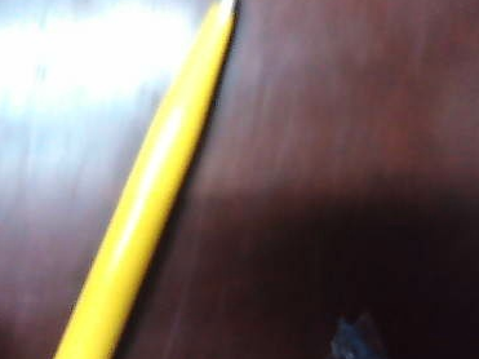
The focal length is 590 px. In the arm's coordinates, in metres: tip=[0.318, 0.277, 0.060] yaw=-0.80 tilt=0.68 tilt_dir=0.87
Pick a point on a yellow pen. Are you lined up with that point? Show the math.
Yellow pen: at (142, 209)
Spot straight below the gripper: (146, 314)
Offset right in the image: about 0.000 m
Offset up in the image: about 0.019 m
Image right, in the arm's axes = (cos(yaw), sin(yaw)) = (cos(-0.80), sin(-0.80)) = (0.697, -0.717)
Image up, in the arm's axes = (-sin(yaw), cos(yaw)) = (0.717, 0.697)
Move = offset right * image right + offset up * image up = 0.000 * (0.697, -0.717) + 0.019 * (0.717, 0.697) = (0.014, 0.013) m
Goal = tip + move = (0.318, 0.277) + (0.014, 0.013) = (0.332, 0.290) m
Distance to move = sqrt(0.014^2 + 0.013^2) = 0.019 m
Lined up (within 0.02 m)? 0.019 < 0.02, so yes
